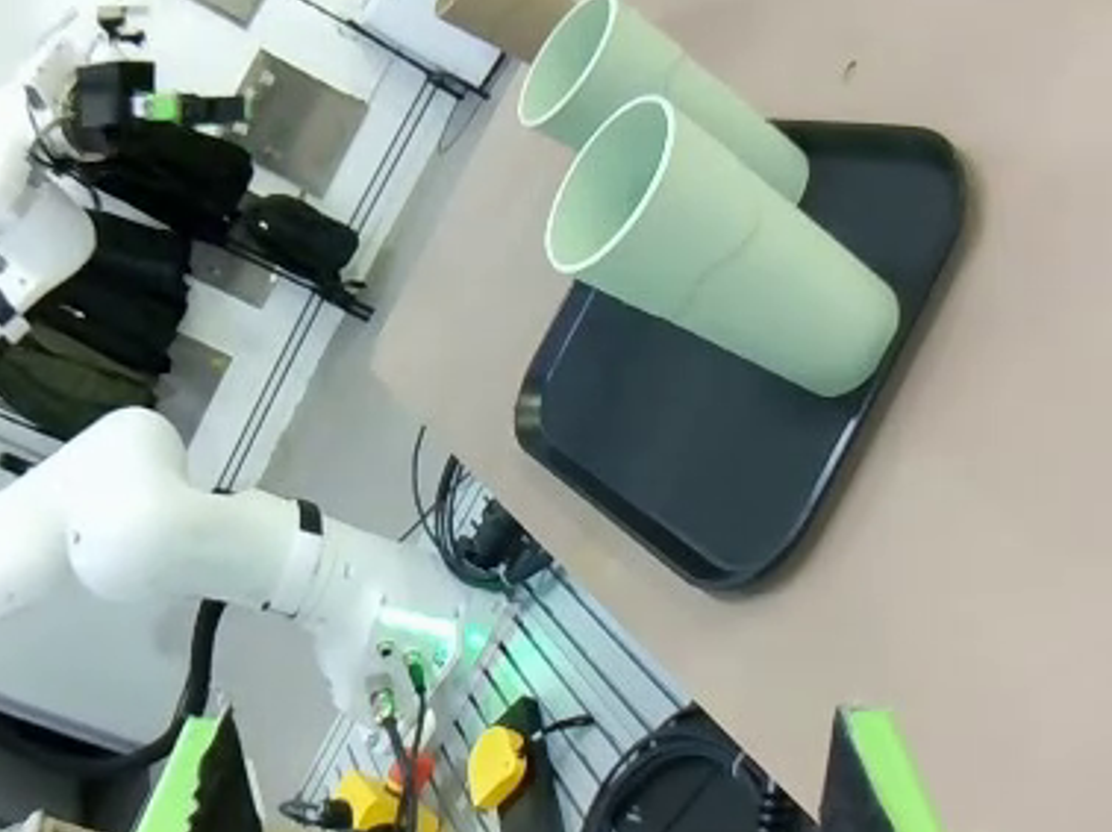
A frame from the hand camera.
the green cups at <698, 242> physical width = 2.9 inches.
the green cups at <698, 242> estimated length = 6.8 inches.
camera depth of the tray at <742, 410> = 22.6 inches.
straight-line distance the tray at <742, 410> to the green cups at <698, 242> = 6.6 inches.
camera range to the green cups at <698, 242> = 16.9 inches.
